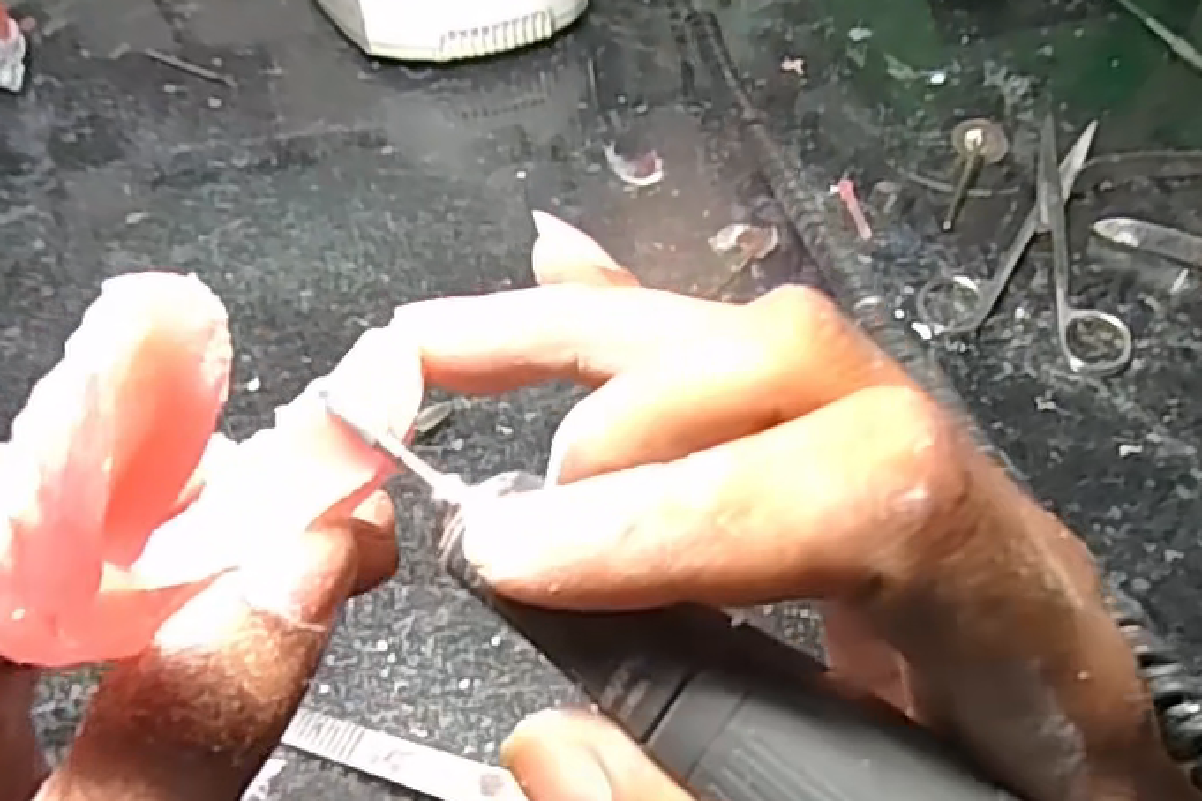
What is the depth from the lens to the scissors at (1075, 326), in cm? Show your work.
Edge pixels: (1091, 122), (1091, 378)
Physical size parallel to the image plane ≈ 9.5 cm
Size in pixels = 378 − 122 = 256 px
Focal length ≈ 1080 px
Distance = focal length × physical size / size in pixels = 1080 × 9.5 / 256 = 40.1 cm
